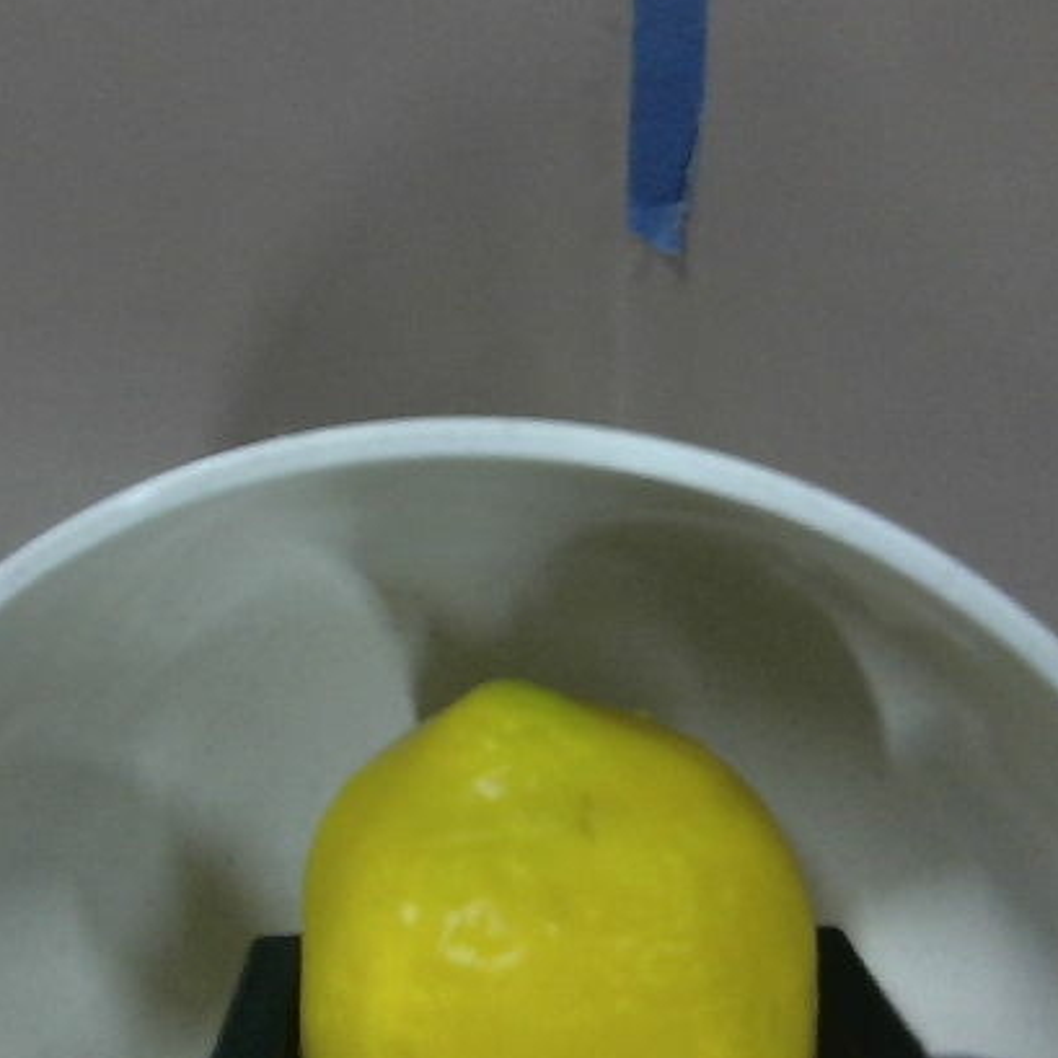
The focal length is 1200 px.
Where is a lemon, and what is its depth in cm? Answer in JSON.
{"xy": [562, 960], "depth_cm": 12.5}
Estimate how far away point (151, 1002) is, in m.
0.175
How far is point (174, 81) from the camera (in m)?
0.168
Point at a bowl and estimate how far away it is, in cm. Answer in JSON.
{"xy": [63, 810], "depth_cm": 15.9}
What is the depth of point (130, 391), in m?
0.179
